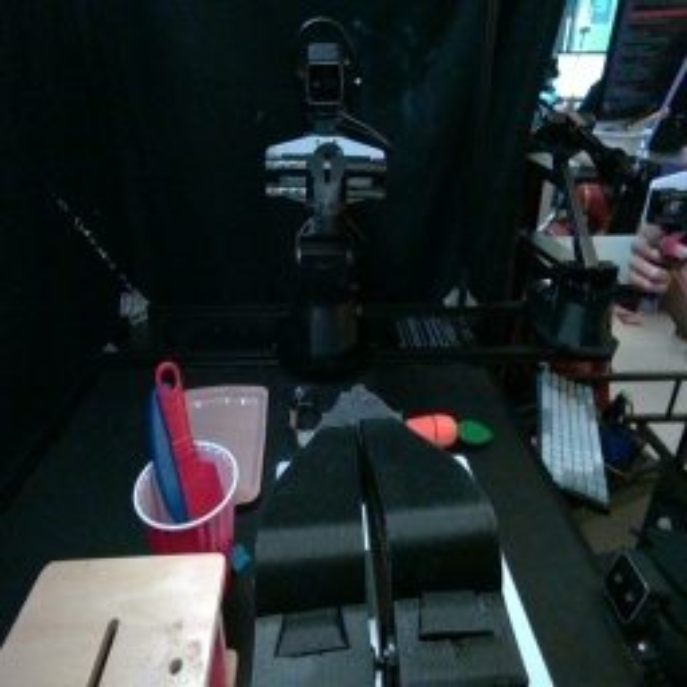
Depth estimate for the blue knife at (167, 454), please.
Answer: 399 mm
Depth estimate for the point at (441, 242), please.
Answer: 910 mm
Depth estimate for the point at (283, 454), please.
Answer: 586 mm
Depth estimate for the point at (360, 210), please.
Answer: 874 mm
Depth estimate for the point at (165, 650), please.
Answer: 282 mm
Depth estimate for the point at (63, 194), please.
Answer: 692 mm
